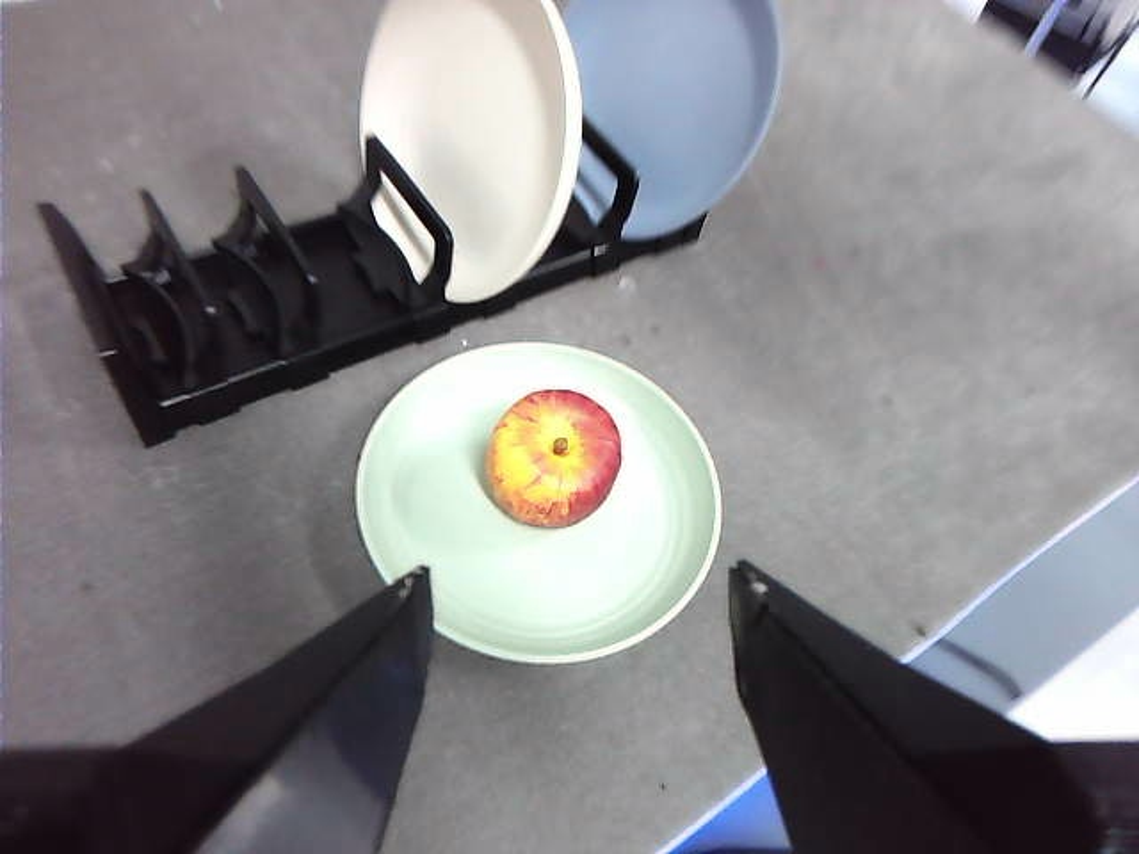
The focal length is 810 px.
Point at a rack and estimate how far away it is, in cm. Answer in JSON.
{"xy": [323, 315], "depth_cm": 45.8}
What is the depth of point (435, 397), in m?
0.470
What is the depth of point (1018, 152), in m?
0.752
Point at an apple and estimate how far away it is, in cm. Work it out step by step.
Pixel: (556, 443)
Edges: (553, 390), (553, 527)
Apparent size = 527 - 390 = 137 px
True size ≈ 7.1 cm
Depth = focal length × true size / apparent size = 810 × 7.1 / 137 = 42.0 cm
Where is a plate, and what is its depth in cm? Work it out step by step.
Pixel: (579, 591)
Edges: (356, 503), (719, 503)
Apparent size = 719 - 356 = 363 px
True size ≈ 19.7 cm
Depth = focal length × true size / apparent size = 810 × 19.7 / 363 = 44.0 cm
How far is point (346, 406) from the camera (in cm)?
47.9
